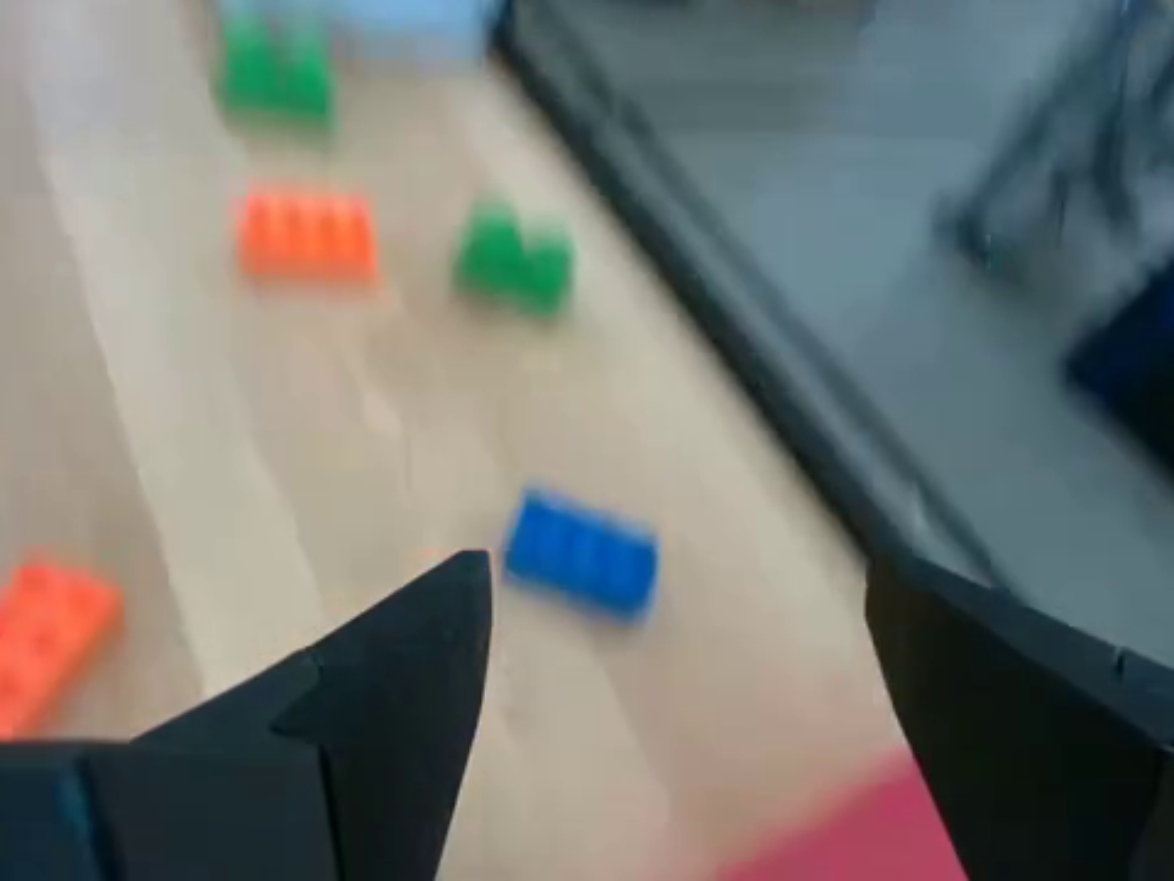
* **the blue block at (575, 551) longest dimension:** 63 millimetres
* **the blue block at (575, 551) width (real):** 37 millimetres
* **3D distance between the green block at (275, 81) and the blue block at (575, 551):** 329 millimetres
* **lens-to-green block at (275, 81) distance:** 448 millimetres
